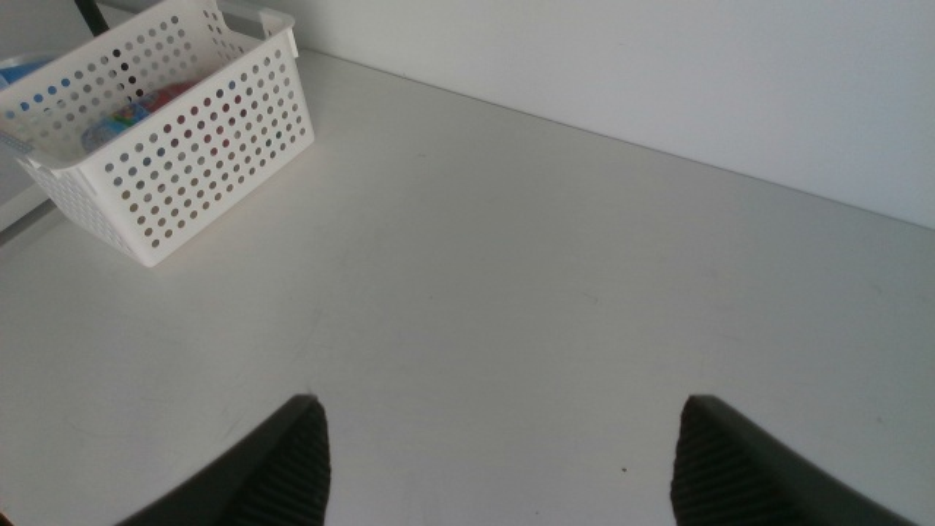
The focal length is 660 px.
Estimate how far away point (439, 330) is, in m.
0.573
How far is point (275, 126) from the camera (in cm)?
71.0
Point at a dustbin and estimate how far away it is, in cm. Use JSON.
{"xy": [190, 139], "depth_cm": 62.1}
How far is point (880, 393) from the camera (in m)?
0.486
